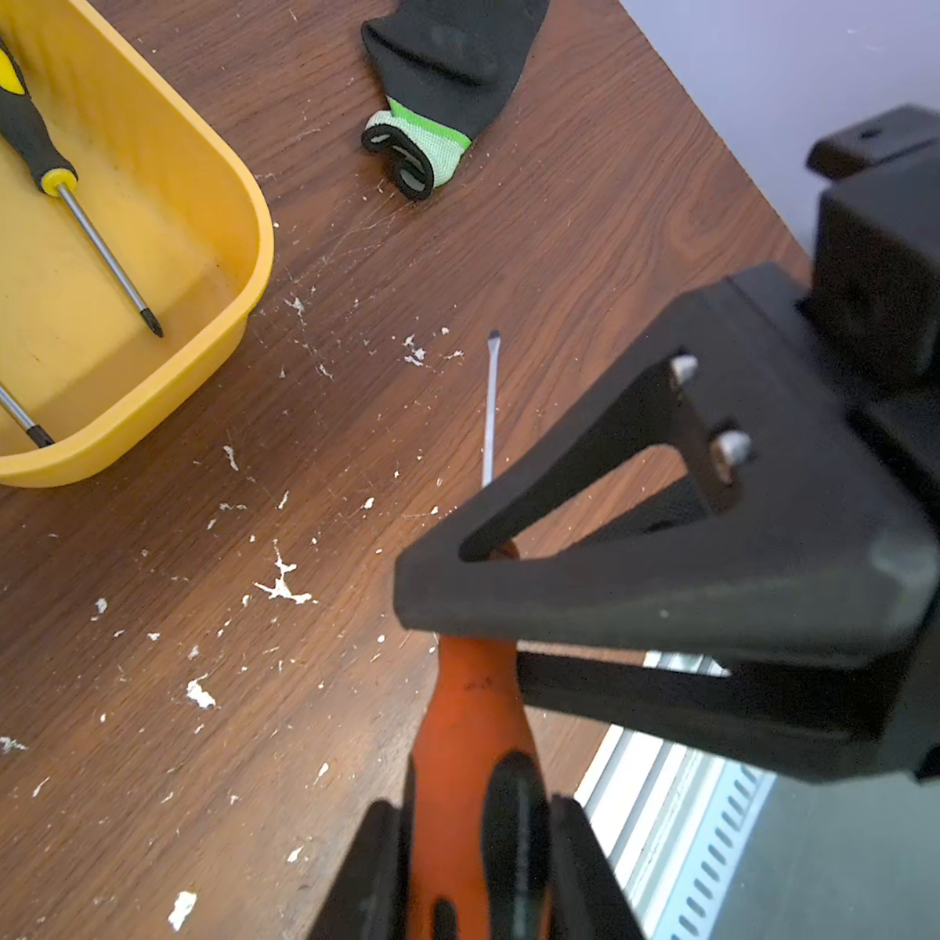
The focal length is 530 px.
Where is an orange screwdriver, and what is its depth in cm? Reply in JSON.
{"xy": [477, 794], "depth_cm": 7.6}
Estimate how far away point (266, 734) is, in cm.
24.9
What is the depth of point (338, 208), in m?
0.311
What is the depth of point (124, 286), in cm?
24.9
